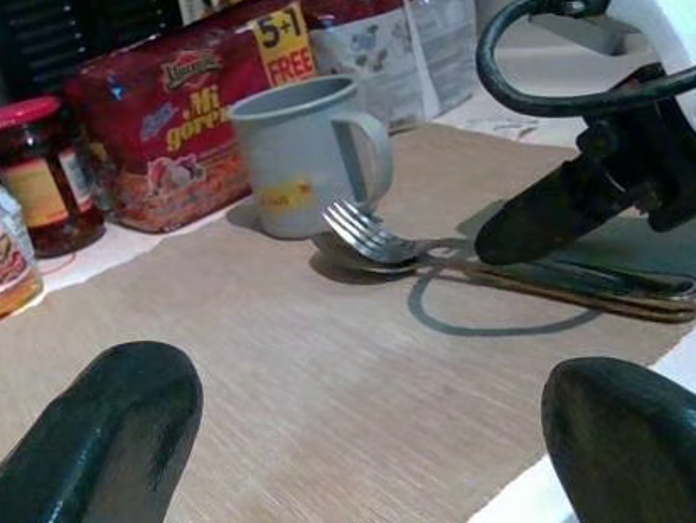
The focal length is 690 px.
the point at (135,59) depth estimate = 0.468 m
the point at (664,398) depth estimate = 0.080 m
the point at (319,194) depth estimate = 0.406 m
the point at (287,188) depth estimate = 0.407 m
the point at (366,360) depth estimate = 0.285 m
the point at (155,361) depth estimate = 0.088 m
